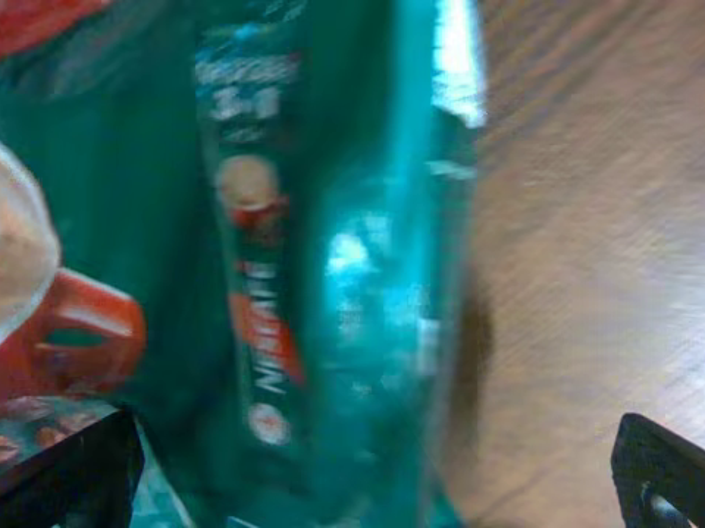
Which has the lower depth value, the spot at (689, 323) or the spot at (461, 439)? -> The spot at (689, 323)
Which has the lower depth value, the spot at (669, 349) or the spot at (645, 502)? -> The spot at (645, 502)
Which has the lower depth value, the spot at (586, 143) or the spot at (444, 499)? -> The spot at (586, 143)
